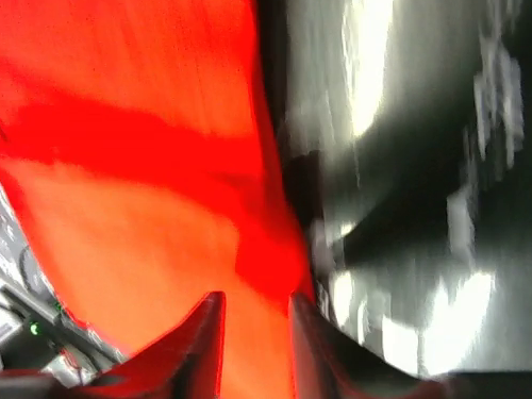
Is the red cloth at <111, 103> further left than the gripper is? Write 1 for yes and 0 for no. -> 1
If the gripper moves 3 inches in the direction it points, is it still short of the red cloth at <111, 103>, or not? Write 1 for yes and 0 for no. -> 0
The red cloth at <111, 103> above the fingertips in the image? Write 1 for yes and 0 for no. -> 1
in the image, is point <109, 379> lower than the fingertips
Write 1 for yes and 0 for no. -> 1
